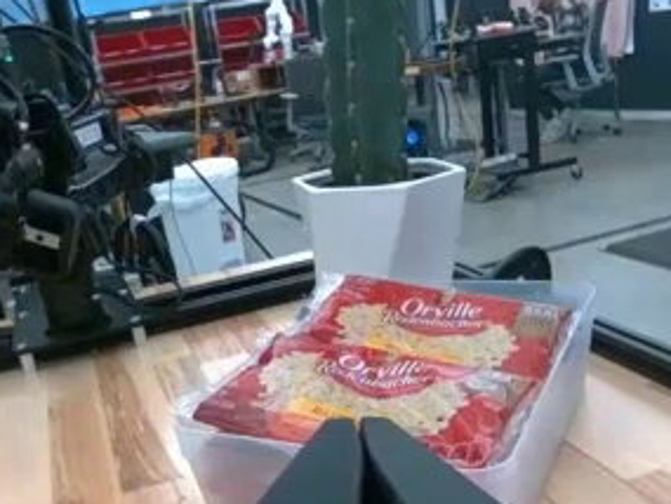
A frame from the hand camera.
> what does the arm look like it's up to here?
The gripper seems to be reaching toward the popcorn packets in the clear bin, likely to pick one up.
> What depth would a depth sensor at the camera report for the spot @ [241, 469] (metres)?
0.388 meters
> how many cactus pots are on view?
just one
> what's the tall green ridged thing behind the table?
It's a cactus.
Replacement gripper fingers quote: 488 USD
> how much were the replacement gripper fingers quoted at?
488 USD
